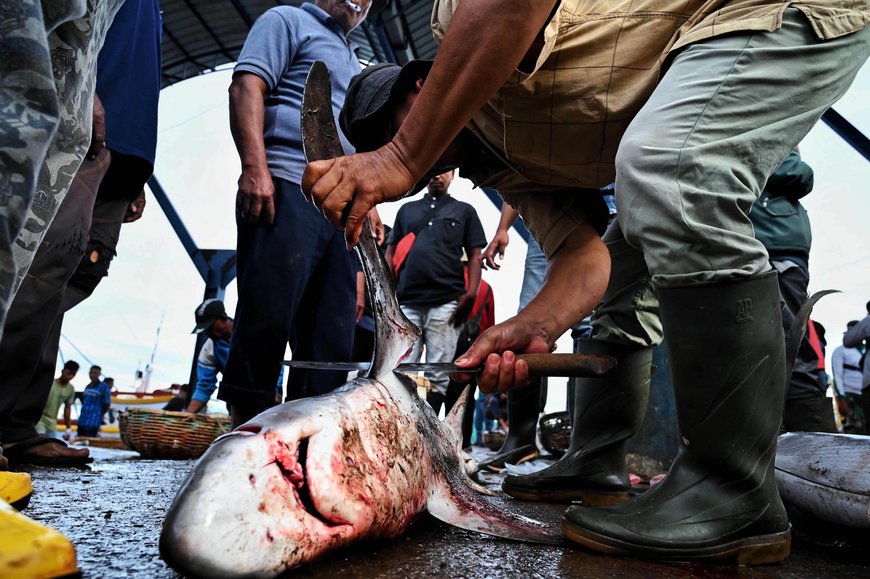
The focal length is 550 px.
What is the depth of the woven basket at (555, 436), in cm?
442.2
